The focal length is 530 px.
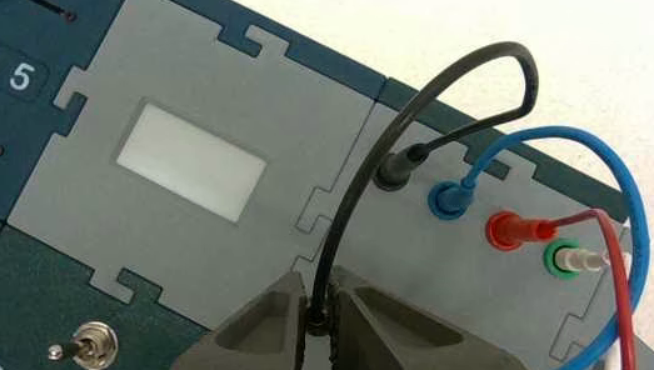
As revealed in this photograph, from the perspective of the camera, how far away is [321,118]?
19.4cm

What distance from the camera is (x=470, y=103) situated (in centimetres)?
28.9

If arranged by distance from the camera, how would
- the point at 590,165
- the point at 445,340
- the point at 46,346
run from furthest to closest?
the point at 590,165 > the point at 46,346 > the point at 445,340

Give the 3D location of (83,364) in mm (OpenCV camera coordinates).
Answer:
(-84, 62, 176)

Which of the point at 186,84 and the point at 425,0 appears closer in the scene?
the point at 186,84

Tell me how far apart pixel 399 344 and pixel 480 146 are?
121 mm

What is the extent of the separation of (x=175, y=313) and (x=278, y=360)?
11.3 cm

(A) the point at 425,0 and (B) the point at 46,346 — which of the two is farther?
(A) the point at 425,0

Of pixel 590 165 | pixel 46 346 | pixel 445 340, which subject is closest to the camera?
pixel 445 340

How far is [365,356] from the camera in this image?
0.101 meters

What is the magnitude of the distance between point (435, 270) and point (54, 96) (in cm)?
15.2

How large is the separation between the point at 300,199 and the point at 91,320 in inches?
3.38

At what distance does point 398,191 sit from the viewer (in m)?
0.193

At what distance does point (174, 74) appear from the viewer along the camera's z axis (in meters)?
0.192

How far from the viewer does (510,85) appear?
0.291 meters

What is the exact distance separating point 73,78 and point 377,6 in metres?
0.167

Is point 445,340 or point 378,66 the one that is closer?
point 445,340

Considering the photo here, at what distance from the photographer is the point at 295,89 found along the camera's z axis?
194 mm

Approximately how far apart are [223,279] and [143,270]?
0.029 meters

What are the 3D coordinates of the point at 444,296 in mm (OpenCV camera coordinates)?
(41, 40, 191)

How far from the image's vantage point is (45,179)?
7.28 inches

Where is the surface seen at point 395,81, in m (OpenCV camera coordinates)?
(0.025, -0.038, 0.197)

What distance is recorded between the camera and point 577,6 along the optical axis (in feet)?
0.979
